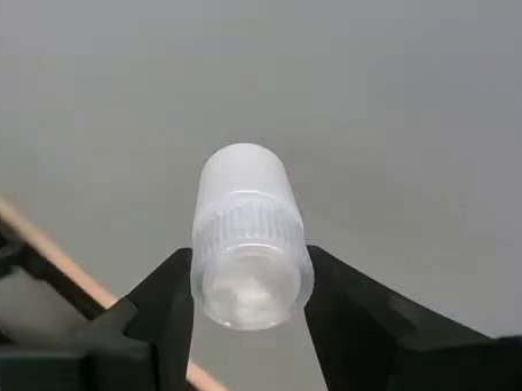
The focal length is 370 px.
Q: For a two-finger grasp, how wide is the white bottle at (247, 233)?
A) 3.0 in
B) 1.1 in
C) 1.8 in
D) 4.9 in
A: B) 1.1 in
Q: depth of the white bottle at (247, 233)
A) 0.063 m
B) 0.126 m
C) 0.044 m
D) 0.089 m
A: D) 0.089 m
